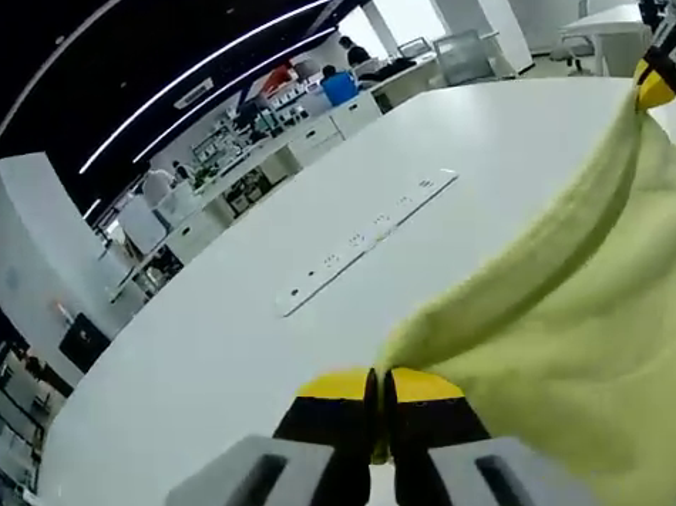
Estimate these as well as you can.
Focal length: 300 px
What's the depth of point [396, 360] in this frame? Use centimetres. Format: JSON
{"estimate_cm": 12}
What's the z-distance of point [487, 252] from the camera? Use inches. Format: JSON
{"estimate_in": 9}
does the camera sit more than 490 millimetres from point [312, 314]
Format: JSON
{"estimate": false}
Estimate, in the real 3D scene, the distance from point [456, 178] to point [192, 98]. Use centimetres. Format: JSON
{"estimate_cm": 677}
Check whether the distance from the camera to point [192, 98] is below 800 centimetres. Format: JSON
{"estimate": true}
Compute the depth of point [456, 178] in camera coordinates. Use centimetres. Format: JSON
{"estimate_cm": 37}
